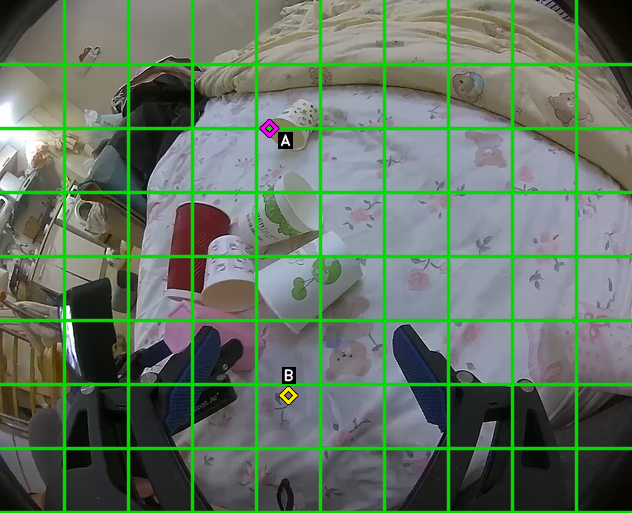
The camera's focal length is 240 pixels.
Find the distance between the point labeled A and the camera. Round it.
35 cm

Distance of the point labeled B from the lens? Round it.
22 cm

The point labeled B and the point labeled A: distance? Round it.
37 cm

